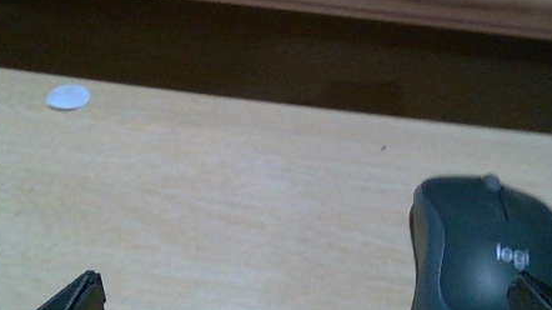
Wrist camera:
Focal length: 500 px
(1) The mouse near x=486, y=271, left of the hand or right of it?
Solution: right
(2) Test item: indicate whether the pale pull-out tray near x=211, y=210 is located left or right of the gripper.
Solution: left
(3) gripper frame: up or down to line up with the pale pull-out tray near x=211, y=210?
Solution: down
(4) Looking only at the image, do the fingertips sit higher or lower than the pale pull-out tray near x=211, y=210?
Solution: lower
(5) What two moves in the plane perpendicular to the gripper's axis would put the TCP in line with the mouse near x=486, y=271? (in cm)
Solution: right by 7.0 cm / down by 4.4 cm
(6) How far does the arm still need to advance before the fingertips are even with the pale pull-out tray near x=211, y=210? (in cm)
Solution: about 12.0 cm
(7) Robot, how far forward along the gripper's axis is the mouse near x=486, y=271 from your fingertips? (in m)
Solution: about 0.057 m
